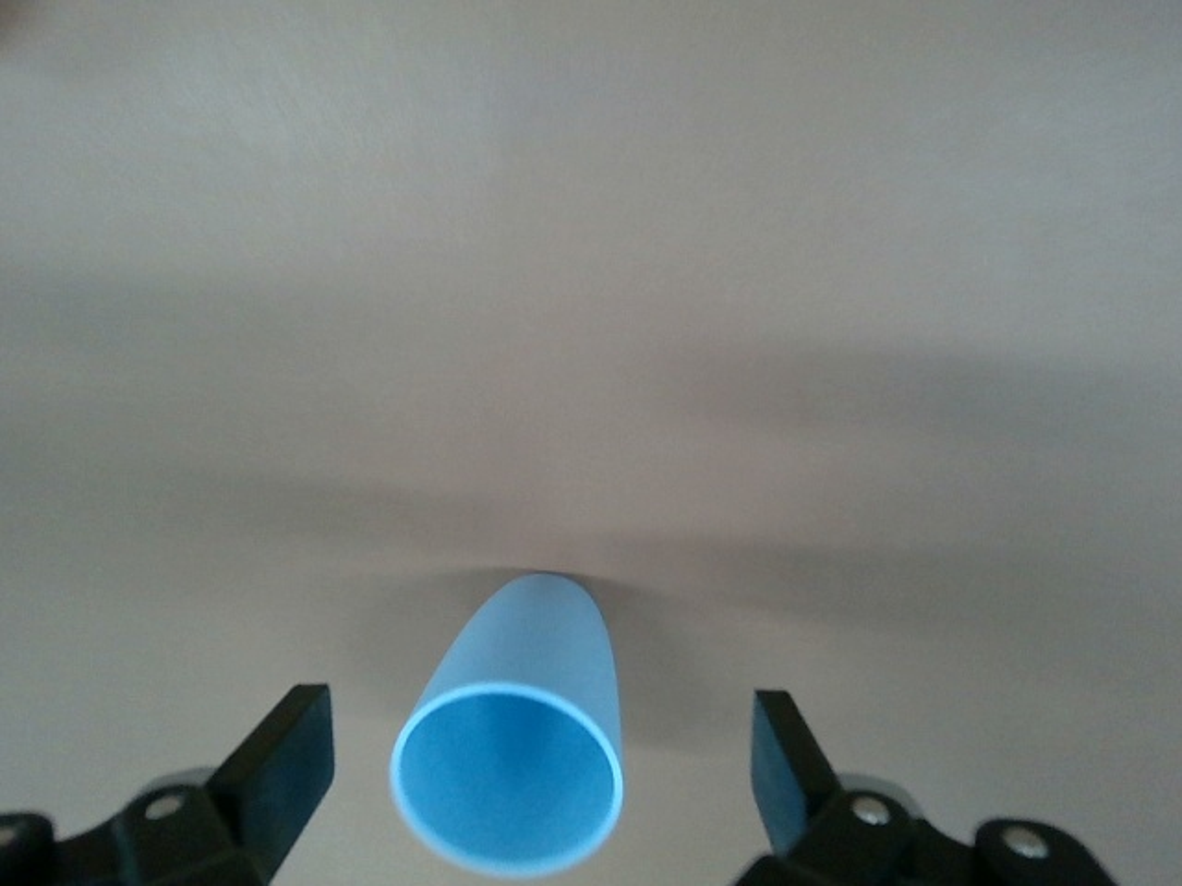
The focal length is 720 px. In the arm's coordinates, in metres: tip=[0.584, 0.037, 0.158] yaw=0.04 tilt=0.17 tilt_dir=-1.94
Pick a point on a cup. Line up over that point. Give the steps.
Cup: pixel (506, 761)
Where the gripper would land: (591, 485)
Gap right in the image: about -0.031 m
Gap up in the image: about -0.098 m
Image right, in the arm's axes = (cos(yaw), sin(yaw)) = (cos(0.04), sin(0.04)) = (0.999, 0.040)
Image up, in the arm's axes = (-sin(yaw), cos(yaw)) = (-0.040, 0.999)
Move = gap right * image right + gap up * image up = -0.031 * (0.999, 0.040) + (-0.098) * (-0.040, 0.999) = (-0.027, -0.099) m
Goal = tip + move = (0.584, 0.037) + (-0.027, -0.099) = (0.557, -0.062) m
Distance to move = sqrt((-0.027)^2 + (-0.099)^2) = 0.103 m
Already lined up (within 0.02 m)? 0.103 >= 0.02, so no
